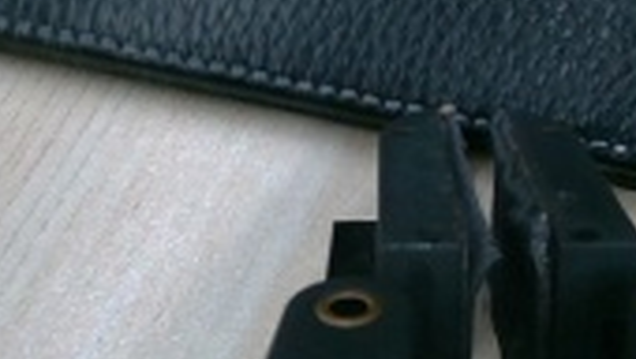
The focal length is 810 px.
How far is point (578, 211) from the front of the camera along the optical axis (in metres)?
0.074

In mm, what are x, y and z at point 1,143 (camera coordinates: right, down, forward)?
(-44, -5, 121)

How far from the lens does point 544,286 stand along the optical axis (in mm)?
73

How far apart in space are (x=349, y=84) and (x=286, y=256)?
0.084ft

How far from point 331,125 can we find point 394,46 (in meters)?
0.022

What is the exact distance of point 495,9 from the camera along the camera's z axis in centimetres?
9.5

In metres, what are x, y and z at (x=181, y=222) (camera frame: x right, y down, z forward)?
(-0.018, 0.006, 0.116)

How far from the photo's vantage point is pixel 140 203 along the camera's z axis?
11.7 cm

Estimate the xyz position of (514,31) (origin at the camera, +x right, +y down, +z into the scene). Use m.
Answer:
(0.024, -0.018, 0.094)

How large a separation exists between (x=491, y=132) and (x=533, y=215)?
16 millimetres

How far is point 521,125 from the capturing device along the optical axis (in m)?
0.087

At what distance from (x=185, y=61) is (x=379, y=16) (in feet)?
0.096

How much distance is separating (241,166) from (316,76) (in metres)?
0.017

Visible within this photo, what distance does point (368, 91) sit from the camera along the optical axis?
0.330 ft

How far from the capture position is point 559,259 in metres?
0.071

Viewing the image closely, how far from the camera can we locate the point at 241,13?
0.116 metres

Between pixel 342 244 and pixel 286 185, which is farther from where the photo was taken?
pixel 286 185

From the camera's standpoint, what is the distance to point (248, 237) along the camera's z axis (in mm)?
115
